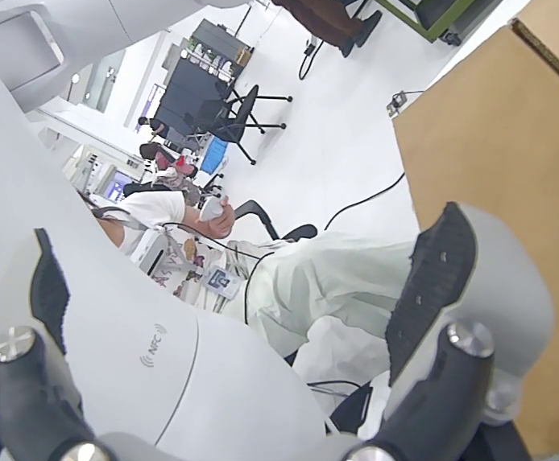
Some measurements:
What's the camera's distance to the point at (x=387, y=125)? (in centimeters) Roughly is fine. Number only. 208
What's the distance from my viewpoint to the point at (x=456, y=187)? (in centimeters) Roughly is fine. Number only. 28
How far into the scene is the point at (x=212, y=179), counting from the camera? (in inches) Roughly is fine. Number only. 180
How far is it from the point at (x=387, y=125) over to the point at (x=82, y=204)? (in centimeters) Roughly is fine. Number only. 198
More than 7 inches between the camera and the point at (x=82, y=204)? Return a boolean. True
